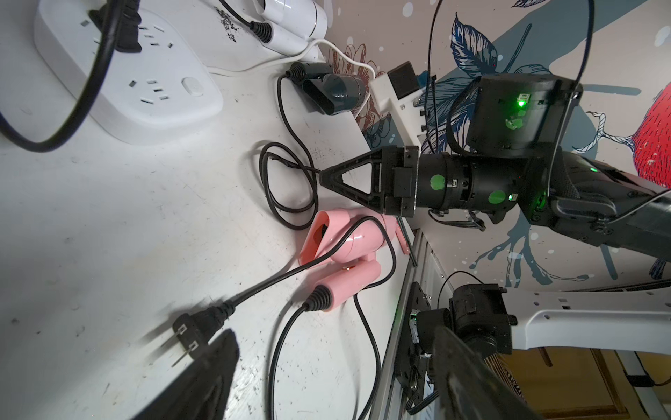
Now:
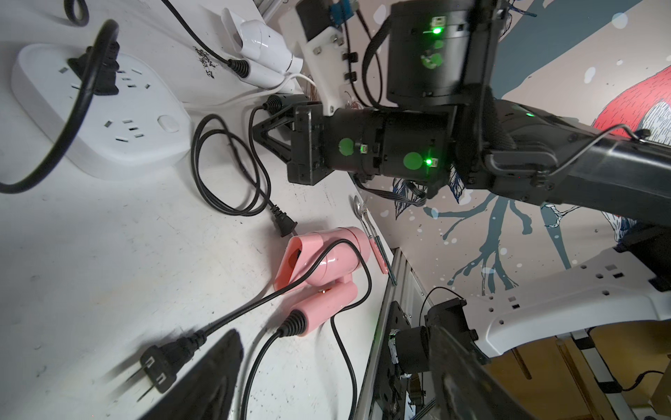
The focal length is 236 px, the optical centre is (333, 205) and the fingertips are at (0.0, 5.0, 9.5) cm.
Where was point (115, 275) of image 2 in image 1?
[145, 242]
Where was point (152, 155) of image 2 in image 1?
[178, 119]
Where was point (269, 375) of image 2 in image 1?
[295, 347]
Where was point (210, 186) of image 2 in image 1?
[234, 156]
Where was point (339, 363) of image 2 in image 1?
[361, 339]
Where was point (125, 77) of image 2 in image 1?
[148, 34]
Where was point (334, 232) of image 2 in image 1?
[361, 209]
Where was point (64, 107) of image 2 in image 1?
[86, 62]
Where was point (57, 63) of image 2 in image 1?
[78, 15]
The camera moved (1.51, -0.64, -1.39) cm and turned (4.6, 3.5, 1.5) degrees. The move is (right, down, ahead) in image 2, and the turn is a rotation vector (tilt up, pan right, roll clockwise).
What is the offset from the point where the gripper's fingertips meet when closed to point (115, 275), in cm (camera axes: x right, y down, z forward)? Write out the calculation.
Same point in image 1: (145, 242)
Lens distortion: small
With the camera's turn undone = (145, 242) rotated by (-4.6, -3.5, -1.5) degrees = (118, 270)
Parallax in y = 270 − 275 = -5 px, too small to triangulate
Depth ≈ 16.9 cm
Right of the camera ≈ -15.7 cm
Down from the camera ≈ 4.7 cm
Offset = (right, down, depth) − fingertips = (-15.7, 4.7, 16.9) − (0.0, 5.0, 9.5) = (-15.7, -0.3, 7.4) cm
If I closed now, would that point be between the fingertips? no
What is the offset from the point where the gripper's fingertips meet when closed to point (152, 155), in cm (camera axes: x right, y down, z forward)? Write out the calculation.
Same point in image 1: (178, 119)
Lens distortion: small, but non-square pixels can throw off triangulation
Depth ≈ 19.6 cm
Right of the camera ≈ -15.1 cm
Down from the camera ≈ -3.9 cm
Offset = (right, down, depth) − fingertips = (-15.1, -3.9, 19.6) − (0.0, 5.0, 9.5) = (-15.1, -8.9, 10.1) cm
If I closed now, would that point be between the fingertips? no
